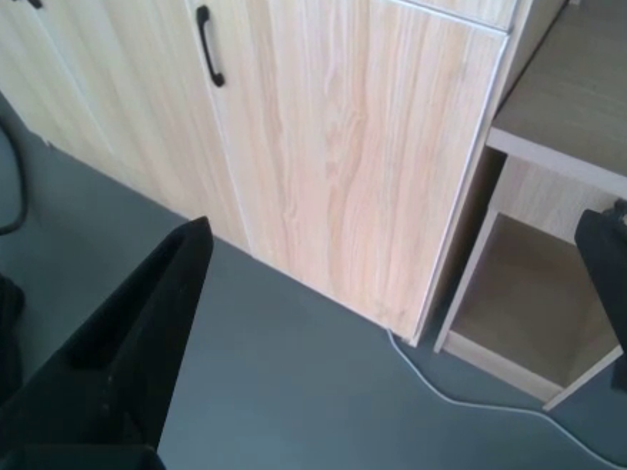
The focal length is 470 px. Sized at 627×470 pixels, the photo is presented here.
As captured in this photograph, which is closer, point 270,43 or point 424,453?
point 270,43

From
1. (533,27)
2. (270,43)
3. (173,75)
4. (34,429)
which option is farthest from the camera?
(173,75)

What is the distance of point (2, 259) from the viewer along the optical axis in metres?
1.30

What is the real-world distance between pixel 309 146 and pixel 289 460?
65.5 centimetres

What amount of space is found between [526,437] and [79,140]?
127.5 centimetres

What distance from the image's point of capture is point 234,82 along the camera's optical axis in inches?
28.80

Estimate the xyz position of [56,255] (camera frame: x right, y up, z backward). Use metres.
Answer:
(-0.681, -0.056, -1.303)

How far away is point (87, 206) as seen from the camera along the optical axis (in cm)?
140.1

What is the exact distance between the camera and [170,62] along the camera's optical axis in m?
0.79

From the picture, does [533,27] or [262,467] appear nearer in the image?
[533,27]

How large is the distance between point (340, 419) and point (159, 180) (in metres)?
0.69

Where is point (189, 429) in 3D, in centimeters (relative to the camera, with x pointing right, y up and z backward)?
(-26.7, -42.1, -102.4)

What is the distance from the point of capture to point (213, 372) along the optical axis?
3.600 feet

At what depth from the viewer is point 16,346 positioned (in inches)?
44.24

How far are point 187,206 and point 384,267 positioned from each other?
0.54m

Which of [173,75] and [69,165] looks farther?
[69,165]

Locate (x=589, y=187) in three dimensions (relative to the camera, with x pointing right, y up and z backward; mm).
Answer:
(321, 54, -531)

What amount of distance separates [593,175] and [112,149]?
1035 mm

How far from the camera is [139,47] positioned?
807 millimetres

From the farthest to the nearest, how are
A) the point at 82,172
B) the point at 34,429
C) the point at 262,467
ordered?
the point at 82,172
the point at 262,467
the point at 34,429

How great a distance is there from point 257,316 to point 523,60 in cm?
84.1

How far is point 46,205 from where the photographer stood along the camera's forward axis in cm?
140.6

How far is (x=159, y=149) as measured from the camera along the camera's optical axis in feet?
3.37
